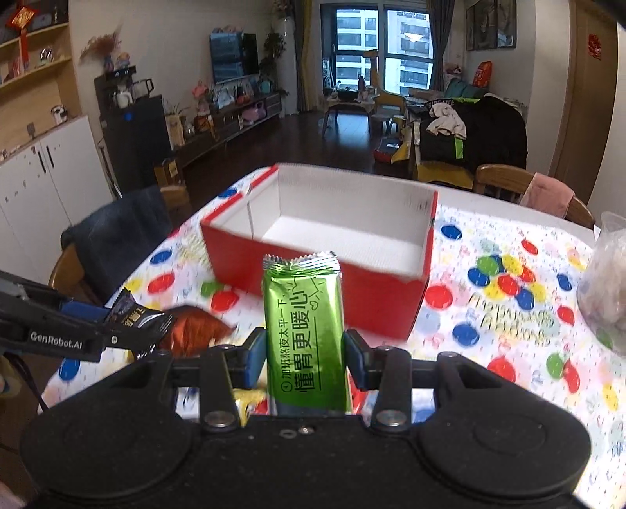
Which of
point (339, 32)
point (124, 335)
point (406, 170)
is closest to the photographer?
point (124, 335)

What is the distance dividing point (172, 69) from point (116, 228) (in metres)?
2.712

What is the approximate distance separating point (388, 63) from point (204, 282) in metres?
4.980

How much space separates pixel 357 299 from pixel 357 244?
7.32 inches

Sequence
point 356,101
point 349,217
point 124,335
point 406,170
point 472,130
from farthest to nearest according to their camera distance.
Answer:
point 356,101 → point 406,170 → point 472,130 → point 349,217 → point 124,335

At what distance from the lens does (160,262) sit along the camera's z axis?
1.494ft

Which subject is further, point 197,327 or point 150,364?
point 197,327

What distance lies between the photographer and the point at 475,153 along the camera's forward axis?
5.217ft

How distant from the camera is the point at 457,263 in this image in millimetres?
423

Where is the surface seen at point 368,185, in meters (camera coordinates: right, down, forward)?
(0.095, -0.128, 0.438)

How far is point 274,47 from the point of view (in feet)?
11.484

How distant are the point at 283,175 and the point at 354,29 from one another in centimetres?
495.9

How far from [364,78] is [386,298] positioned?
4885mm

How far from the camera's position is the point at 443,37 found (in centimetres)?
301.8

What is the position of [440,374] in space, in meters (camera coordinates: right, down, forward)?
(0.040, 0.033, 0.078)

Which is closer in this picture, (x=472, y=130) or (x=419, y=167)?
(x=472, y=130)

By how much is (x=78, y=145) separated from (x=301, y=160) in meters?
2.005

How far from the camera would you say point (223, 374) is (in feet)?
0.252

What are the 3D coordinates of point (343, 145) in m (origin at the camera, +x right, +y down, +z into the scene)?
(0.397, -1.357, 3.042)

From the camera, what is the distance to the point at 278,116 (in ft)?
13.820

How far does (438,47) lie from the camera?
10.461 feet

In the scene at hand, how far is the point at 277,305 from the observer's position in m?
0.144

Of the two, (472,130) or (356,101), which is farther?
(356,101)
